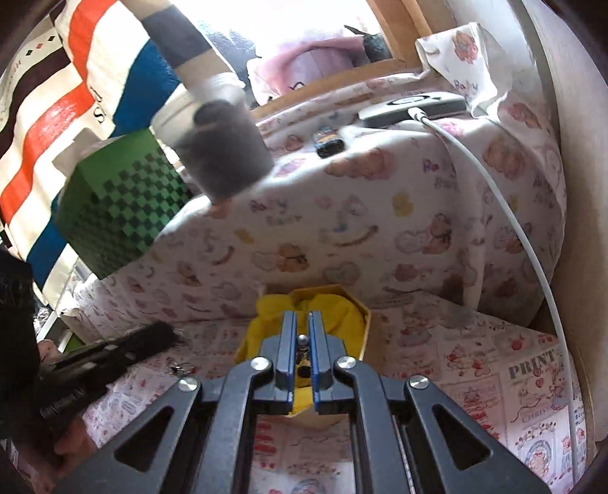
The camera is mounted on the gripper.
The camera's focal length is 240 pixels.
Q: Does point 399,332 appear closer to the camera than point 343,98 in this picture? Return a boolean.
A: True
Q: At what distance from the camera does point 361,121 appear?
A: Point 361,121 appears at a camera distance of 17.2 cm.
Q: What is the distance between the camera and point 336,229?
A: The depth of point 336,229 is 17.6 cm.
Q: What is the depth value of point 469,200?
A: From the lens, point 469,200 is about 13.1 cm away.
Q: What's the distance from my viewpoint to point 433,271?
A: Along the camera's viewing axis, point 433,271 is 19.4 cm out.
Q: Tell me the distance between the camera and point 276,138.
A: The distance from the camera to point 276,138 is 24.7 cm.
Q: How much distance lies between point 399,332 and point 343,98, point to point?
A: The distance from point 399,332 to point 343,98 is 24.1 cm.
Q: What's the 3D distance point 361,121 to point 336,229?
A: Between point 361,121 and point 336,229, the distance is 9.4 cm.
